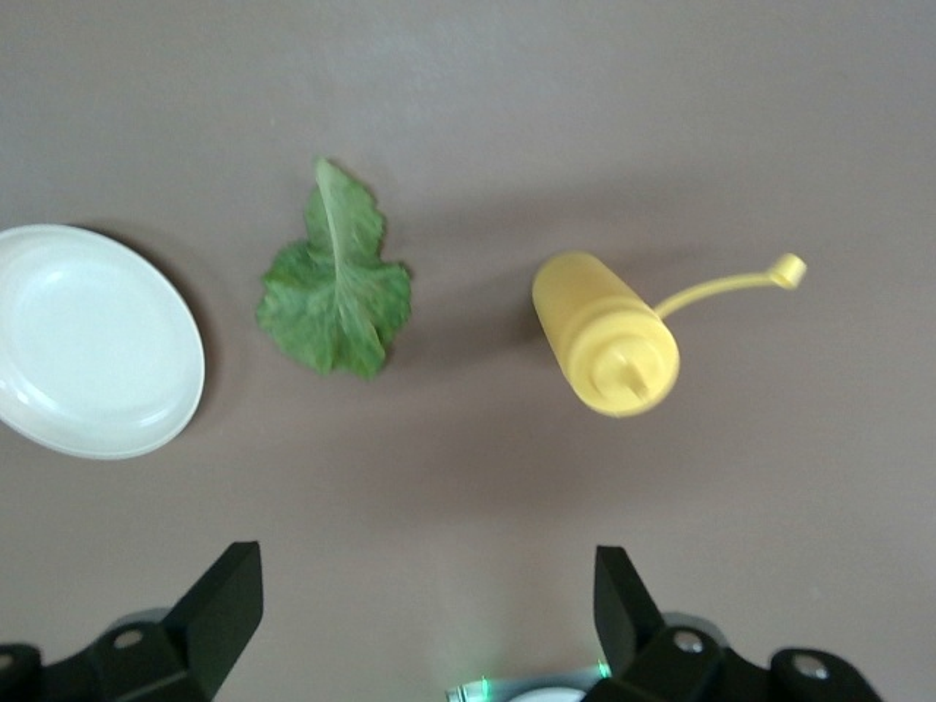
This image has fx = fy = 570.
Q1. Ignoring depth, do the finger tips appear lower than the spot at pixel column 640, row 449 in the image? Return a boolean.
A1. True

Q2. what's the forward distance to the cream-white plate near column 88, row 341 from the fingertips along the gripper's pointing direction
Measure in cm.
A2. 31.4 centimeters

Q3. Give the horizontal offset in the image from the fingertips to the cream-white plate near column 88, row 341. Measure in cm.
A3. Left 30.6 centimeters

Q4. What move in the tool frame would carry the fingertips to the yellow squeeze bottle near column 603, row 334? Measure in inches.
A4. Right 3.3 inches, up 2.1 inches, forward 5.9 inches

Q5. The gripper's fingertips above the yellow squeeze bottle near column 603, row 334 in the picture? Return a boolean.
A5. False

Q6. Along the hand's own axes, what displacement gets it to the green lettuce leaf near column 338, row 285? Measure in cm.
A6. Left 9.0 centimeters, up 7.9 centimeters, forward 28.9 centimeters

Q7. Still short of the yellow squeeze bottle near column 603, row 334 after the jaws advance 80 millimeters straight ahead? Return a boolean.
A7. True

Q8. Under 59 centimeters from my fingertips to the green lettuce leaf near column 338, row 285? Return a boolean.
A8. True

